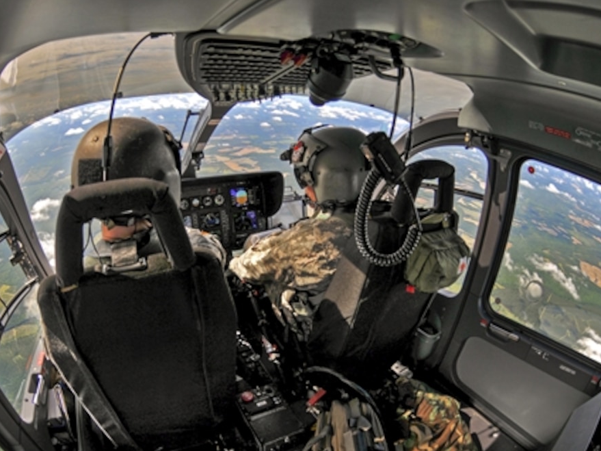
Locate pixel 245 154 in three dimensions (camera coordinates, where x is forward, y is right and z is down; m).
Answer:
(14.26, -1.78, -2.30)

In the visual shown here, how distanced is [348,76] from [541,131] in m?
1.01

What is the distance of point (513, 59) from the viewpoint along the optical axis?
5.02ft

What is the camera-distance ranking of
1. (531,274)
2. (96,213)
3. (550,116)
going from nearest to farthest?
(96,213) < (550,116) < (531,274)

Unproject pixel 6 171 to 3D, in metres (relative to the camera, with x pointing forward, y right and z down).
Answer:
(2.27, -1.54, -0.28)

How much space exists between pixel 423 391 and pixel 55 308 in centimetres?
200

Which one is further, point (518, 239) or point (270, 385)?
point (518, 239)

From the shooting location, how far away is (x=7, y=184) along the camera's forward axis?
229cm

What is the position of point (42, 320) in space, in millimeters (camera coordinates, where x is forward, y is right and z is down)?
(1515, -901, 331)

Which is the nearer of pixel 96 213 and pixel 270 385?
pixel 96 213

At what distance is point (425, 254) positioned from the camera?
2.14 meters

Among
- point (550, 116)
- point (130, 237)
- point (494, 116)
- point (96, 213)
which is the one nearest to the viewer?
point (96, 213)

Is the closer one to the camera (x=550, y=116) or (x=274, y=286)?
(x=550, y=116)

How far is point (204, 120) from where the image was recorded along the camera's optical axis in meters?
3.72

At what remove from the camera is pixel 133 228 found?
1695 millimetres

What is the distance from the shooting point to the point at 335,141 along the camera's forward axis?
2.66 meters

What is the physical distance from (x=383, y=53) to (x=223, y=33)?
84 cm

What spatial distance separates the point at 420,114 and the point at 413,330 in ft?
6.21

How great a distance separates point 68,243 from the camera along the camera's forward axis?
134 cm

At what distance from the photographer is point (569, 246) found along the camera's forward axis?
3.04 m

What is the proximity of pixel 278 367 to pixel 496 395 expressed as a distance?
4.68 feet

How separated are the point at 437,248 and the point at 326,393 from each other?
1.00 metres

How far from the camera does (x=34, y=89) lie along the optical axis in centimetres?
340
